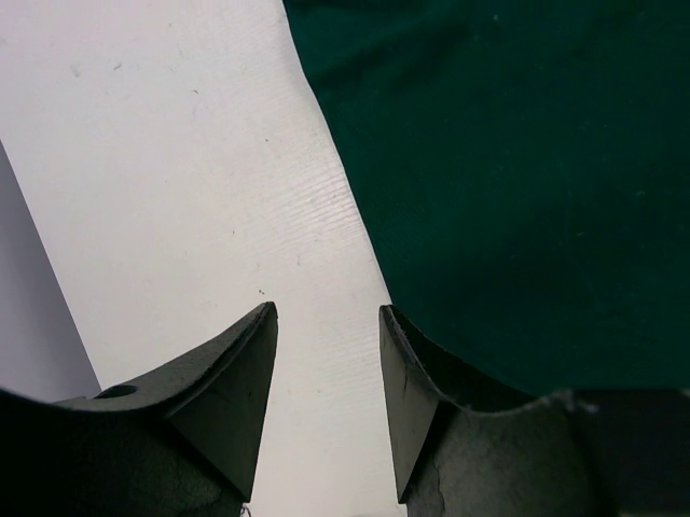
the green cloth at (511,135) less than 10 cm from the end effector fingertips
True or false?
False.
